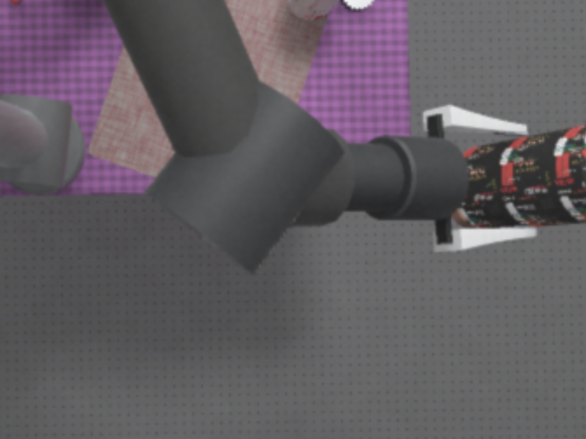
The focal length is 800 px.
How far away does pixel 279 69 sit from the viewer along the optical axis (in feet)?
3.386

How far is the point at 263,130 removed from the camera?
0.527 metres

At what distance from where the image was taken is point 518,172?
735mm

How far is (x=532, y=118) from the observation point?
1.770 metres

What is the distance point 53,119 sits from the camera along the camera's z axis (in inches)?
33.34

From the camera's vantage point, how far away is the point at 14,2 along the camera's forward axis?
95.7 centimetres

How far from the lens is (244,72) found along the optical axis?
52.4 centimetres

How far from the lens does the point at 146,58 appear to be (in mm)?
509
